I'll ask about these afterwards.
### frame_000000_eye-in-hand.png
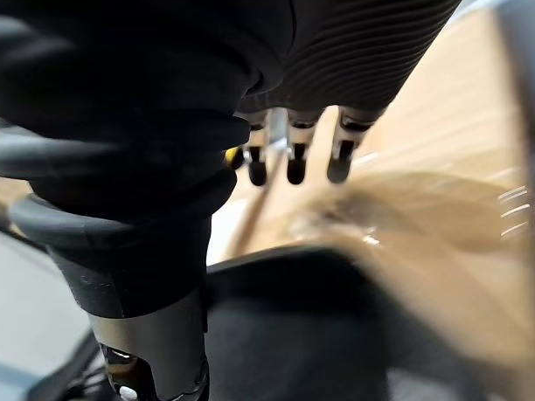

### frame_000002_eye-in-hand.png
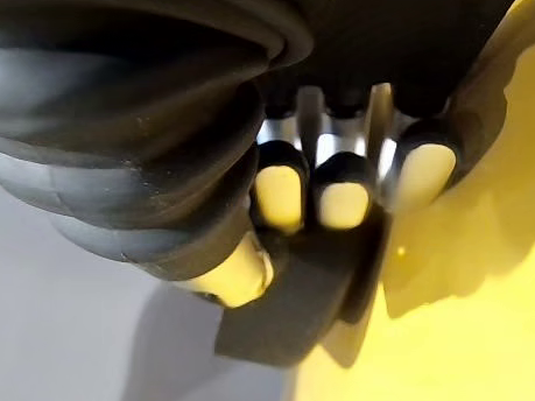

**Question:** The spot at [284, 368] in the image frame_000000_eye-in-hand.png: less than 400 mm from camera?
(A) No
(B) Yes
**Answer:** B

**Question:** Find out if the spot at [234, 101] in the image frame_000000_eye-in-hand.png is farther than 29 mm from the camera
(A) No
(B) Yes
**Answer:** B

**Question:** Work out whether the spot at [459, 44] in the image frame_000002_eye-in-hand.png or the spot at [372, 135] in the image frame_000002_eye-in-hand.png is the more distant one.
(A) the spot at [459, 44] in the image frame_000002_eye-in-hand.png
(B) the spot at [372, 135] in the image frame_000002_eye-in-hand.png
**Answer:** B

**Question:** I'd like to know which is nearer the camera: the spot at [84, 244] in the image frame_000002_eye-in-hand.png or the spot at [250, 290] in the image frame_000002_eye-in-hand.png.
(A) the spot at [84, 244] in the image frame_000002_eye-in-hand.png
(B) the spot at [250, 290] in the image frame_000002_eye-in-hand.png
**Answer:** A

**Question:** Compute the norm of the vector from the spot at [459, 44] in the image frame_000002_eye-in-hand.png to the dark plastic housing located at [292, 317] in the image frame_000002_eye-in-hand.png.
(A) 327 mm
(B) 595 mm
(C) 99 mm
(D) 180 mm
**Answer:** C

